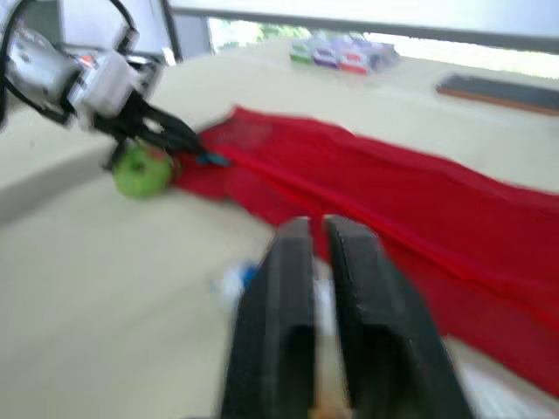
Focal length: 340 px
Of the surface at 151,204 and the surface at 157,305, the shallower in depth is the surface at 157,305.
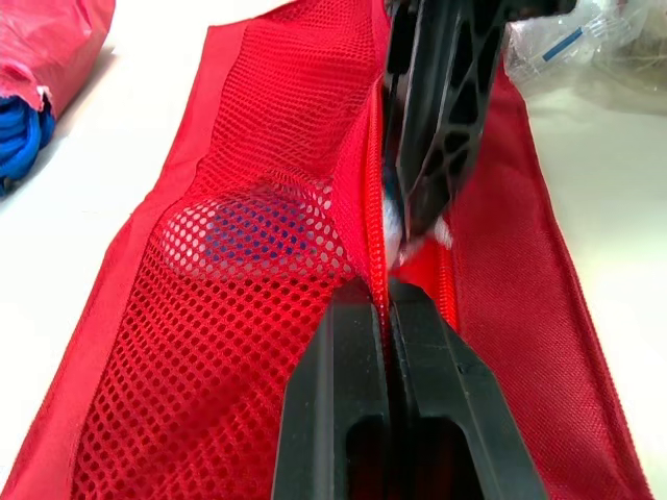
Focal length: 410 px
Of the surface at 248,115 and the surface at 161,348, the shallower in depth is the surface at 161,348.
